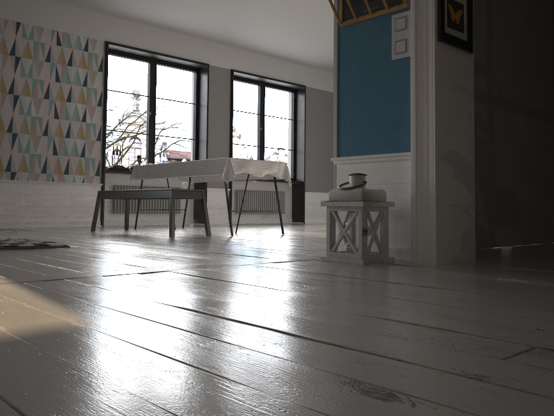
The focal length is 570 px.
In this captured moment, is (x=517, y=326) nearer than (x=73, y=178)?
Yes

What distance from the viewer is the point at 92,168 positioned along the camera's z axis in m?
7.79

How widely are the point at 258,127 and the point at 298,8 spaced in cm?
300

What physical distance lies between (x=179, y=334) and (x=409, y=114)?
7.22 feet

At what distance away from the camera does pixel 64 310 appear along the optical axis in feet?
5.11

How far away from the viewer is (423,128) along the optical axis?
9.85 ft

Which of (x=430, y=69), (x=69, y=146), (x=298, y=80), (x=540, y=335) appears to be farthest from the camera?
(x=298, y=80)

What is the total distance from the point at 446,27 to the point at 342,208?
1.13 m

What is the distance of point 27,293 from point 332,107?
32.6ft

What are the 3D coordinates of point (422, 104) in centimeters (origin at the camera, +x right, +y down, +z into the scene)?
(77, -55, 301)

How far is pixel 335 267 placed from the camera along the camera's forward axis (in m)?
2.79

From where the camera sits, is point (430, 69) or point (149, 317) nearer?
point (149, 317)

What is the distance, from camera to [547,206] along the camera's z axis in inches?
200

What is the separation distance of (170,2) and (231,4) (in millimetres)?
815

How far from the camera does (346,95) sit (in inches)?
135

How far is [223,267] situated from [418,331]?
1.48m

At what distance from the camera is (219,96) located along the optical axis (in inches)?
367

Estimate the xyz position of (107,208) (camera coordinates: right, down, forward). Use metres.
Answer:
(-2.49, 0.00, 8.27)

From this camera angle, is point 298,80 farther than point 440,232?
Yes

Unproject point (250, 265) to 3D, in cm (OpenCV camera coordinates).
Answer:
(-13, 28, 279)

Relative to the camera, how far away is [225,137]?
9.41 m

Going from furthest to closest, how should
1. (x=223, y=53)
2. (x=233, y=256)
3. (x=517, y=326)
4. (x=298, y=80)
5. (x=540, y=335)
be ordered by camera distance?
(x=298, y=80) > (x=223, y=53) > (x=233, y=256) > (x=517, y=326) > (x=540, y=335)

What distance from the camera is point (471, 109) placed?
10.6ft
